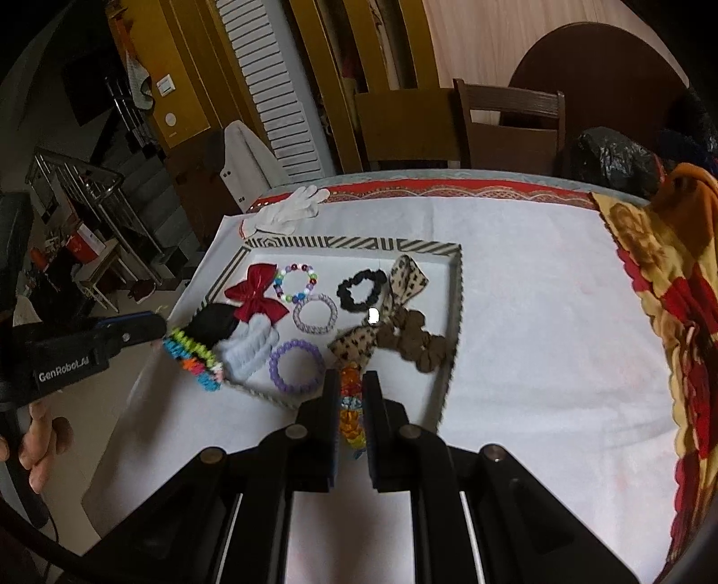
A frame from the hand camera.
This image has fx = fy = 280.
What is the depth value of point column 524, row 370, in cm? About 23.0 centimetres.
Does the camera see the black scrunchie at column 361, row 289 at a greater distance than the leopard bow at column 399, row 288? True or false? True.
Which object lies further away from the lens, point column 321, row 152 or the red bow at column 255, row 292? Point column 321, row 152.
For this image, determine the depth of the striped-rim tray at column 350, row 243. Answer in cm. About 36.4 centimetres.
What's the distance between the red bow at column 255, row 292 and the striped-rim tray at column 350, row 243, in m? About 0.145 metres.
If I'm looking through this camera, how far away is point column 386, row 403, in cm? About 9.6 centimetres.
